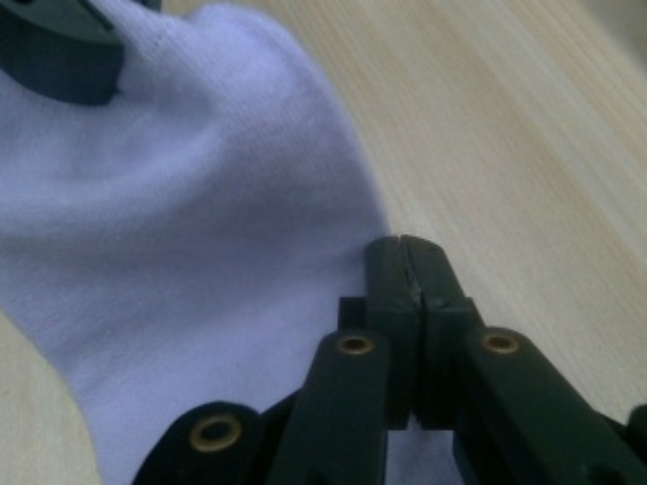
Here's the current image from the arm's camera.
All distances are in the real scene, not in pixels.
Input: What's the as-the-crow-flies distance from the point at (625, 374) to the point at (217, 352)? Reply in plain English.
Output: They're about 9.7cm apart.
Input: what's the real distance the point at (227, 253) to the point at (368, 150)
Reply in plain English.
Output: About 5.7cm apart.
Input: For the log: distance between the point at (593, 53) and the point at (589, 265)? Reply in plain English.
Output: That's roughly 7.9cm.
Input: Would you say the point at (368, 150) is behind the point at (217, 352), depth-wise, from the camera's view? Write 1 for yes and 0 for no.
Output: 1
